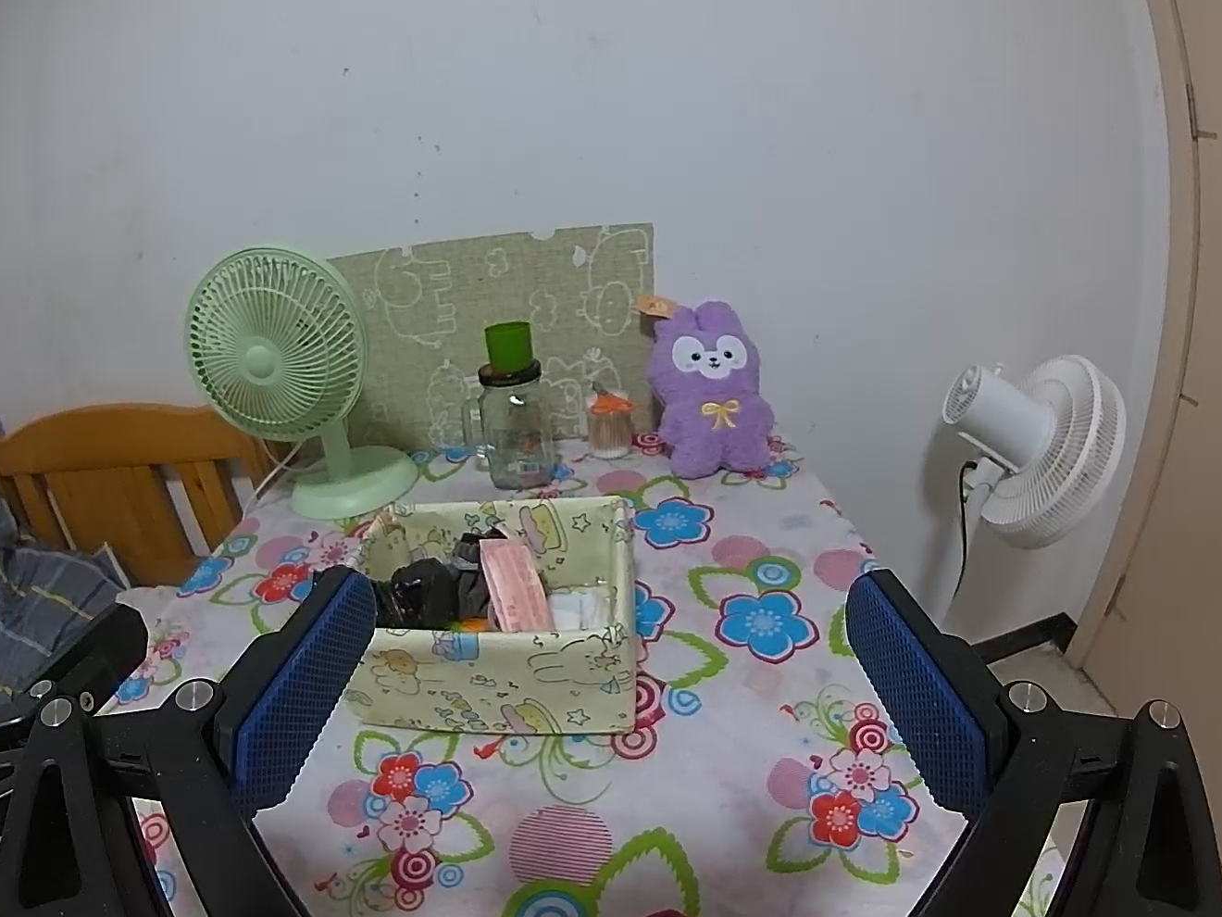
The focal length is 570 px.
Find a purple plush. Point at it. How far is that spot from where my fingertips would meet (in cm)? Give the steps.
Where the fingertips would meet: at (614, 568), depth ≈ 12.9 cm
Purple plush: at (704, 367), depth ≈ 65.6 cm
Forward = object depth − fingertip depth = 65.6 − 12.9 = 52.7 cm
Right of the fingertips ≈ 10.8 cm
Down from the fingertips ≈ -8.7 cm
Distance = √(forward² + right² + down²) = √(52.7² + 10.8² + (-8.7)²) = 54.5 cm
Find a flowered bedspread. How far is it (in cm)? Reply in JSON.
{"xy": [760, 831], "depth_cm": 24.5}
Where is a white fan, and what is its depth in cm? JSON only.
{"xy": [1048, 433], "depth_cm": 60.3}
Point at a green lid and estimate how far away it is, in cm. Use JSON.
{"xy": [508, 342], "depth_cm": 60.6}
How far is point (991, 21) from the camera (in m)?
0.580
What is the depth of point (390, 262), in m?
0.693
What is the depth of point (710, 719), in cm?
33.0
